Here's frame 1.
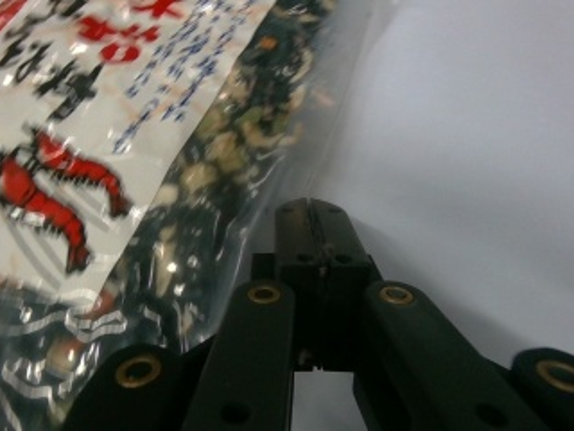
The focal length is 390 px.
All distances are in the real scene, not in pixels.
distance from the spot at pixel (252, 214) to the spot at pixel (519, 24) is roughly 11.9 cm
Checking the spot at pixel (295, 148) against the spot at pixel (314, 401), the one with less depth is the spot at pixel (314, 401).
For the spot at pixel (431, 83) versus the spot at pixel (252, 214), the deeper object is the spot at pixel (431, 83).
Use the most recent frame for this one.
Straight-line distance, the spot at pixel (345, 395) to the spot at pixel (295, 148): 7.6 cm.
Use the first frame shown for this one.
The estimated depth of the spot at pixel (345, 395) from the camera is 8.4 cm.
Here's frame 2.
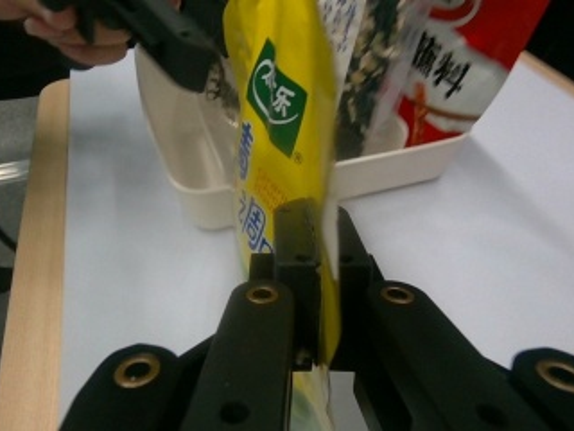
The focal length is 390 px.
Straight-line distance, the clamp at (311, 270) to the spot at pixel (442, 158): 25.2 cm.
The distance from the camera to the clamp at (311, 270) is 7.5 cm.
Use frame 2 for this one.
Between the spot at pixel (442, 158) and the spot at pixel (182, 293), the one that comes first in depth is the spot at pixel (182, 293).
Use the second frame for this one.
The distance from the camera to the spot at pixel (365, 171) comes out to 27.7 cm.
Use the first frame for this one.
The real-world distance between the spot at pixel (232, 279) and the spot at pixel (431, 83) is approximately 9.5 cm.
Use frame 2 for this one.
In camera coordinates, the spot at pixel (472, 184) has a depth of 32.5 cm.
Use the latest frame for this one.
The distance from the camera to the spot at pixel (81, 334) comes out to 23.4 cm.
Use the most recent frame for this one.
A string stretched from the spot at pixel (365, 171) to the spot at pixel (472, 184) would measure 10.8 cm.
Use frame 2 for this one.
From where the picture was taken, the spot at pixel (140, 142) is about 34.9 cm away.
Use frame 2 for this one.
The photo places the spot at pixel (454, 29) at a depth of 24.9 cm.
